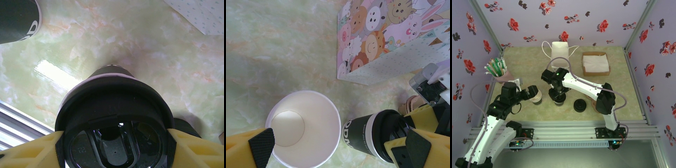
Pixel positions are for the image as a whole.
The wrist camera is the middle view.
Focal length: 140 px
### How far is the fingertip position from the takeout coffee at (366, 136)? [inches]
6.4 in

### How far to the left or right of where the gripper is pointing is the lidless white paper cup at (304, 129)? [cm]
left 6.5 cm

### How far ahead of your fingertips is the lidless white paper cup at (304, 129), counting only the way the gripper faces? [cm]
11.2 cm

